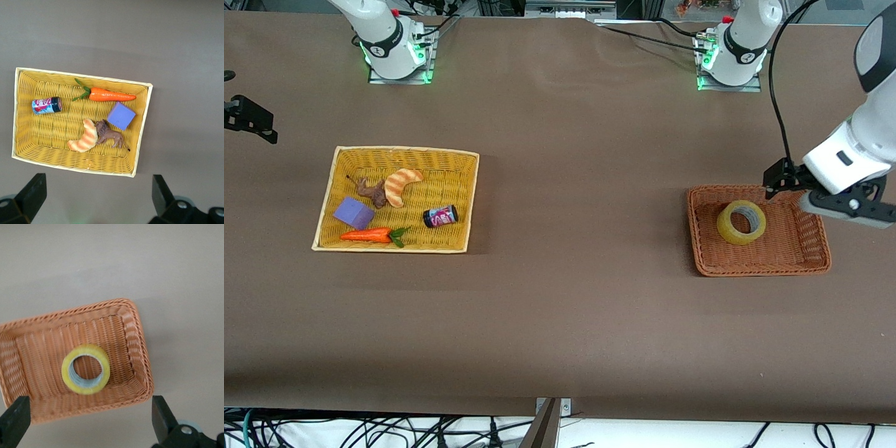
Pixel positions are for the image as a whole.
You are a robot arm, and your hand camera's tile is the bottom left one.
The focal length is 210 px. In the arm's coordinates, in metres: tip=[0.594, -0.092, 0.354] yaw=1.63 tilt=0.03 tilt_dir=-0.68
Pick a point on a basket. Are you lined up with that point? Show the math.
Basket: at (13, 357)
Going straight down, the gripper lands at: (103, 331)
Error right in the image ≈ -0.224 m
Error up in the image ≈ -0.059 m
Image right, in the arm's axes = (cos(yaw), sin(yaw)) = (cos(1.63), sin(1.63)) = (-0.059, 0.998)
Image up, in the arm's axes = (-sin(yaw), cos(yaw)) = (-0.998, -0.059)
Move = error right * image right + error up * image up = -0.224 * (-0.059, 0.998) + (-0.059) * (-0.998, -0.059) = (0.072, -0.220) m
Target = tip + move = (0.594, -0.092) + (0.072, -0.220) = (0.666, -0.312) m
Length of the move = sqrt(0.072^2 + (-0.220)^2) = 0.231 m
Lined up (within 0.02 m)? 0.231 >= 0.02, so no
